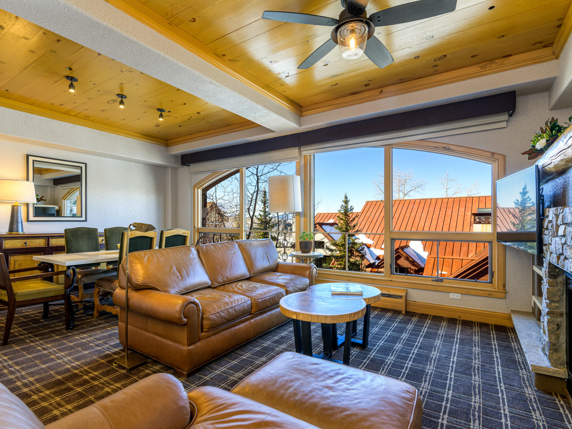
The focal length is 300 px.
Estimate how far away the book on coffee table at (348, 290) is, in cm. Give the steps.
Edge pixels: (331, 289), (362, 289)
Real size ≈ 27.3 cm
Size in pixels = 362 − 331 = 31 px
Depth = focal length × real size ÷ size in pixels = 300 × 27.3 ÷ 31 = 264.2 cm
